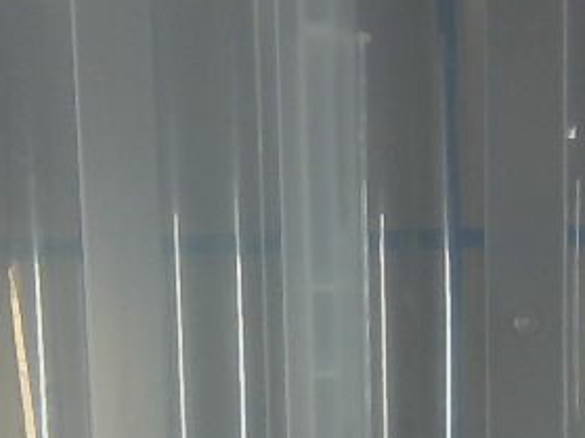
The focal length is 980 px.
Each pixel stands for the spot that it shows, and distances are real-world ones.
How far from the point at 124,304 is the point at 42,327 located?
1.66 inches

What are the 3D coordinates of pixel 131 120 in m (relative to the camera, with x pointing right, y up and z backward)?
(-0.077, 0.047, -0.479)

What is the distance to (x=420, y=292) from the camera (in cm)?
47.3

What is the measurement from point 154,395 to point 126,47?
0.553 ft

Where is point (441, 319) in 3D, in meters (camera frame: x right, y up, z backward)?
(0.073, -0.049, -0.472)

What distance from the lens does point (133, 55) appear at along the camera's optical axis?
478 millimetres

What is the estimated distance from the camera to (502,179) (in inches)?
18.41

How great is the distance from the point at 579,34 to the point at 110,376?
281 mm

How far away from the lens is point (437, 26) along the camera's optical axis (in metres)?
0.47

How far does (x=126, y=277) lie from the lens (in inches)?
18.99

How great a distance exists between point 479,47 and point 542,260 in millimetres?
107

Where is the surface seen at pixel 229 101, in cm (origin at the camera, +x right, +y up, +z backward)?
(-3.0, 5.6, -47.5)

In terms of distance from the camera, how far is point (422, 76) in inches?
18.46

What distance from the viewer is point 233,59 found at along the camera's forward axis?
474mm

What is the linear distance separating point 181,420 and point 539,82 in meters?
0.24

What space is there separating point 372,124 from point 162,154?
0.10 m

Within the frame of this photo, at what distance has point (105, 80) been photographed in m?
0.48

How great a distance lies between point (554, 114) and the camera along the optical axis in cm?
46.4
